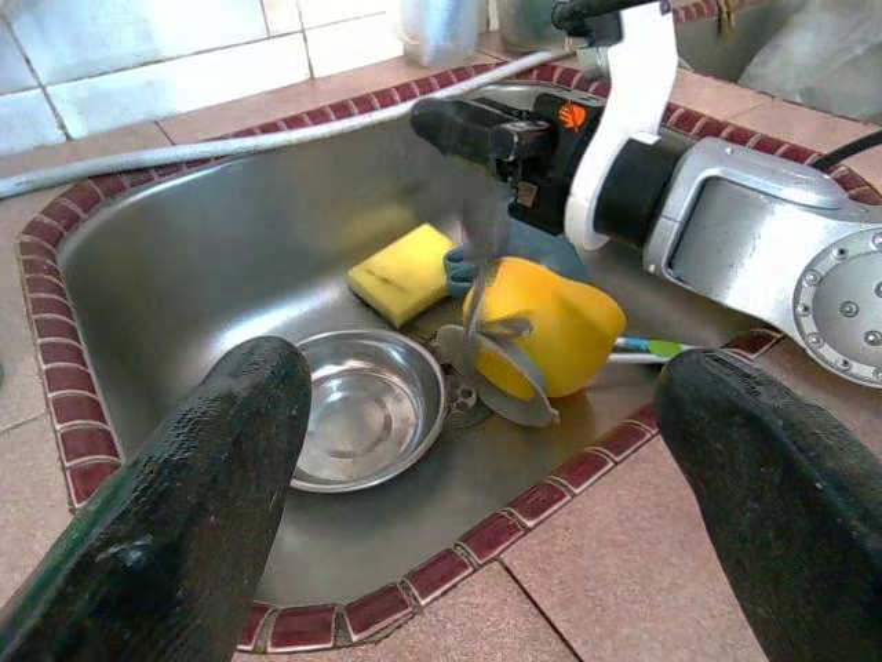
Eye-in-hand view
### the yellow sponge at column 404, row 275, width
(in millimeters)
Roughly 89 millimeters.

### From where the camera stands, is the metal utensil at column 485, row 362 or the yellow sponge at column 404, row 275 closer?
The metal utensil.

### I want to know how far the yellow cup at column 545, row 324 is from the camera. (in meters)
Roughly 0.339 meters.

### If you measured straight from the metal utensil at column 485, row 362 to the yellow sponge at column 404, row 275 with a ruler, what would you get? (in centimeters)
Roughly 13.2 centimeters.

